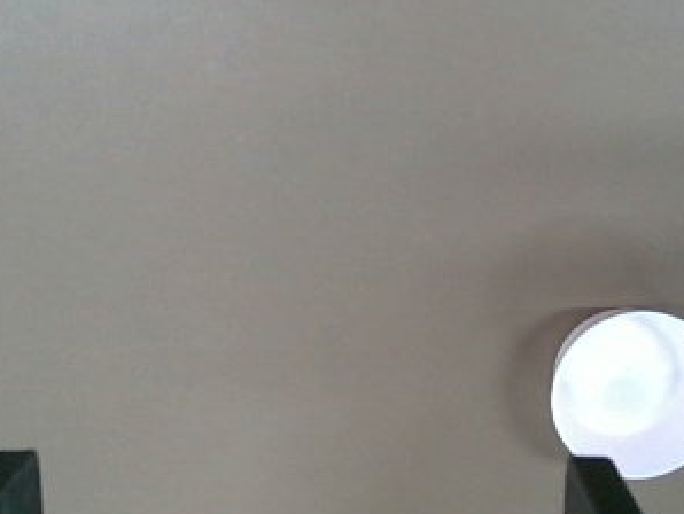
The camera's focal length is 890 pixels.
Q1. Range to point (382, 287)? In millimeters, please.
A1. 629 millimeters

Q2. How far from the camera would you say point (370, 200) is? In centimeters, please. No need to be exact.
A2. 61 centimeters

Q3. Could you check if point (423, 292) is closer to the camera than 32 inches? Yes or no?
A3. Yes

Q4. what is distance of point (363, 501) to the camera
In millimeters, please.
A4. 667 millimeters

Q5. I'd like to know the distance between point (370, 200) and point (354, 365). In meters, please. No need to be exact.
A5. 0.12 meters

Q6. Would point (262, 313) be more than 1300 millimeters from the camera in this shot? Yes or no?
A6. No

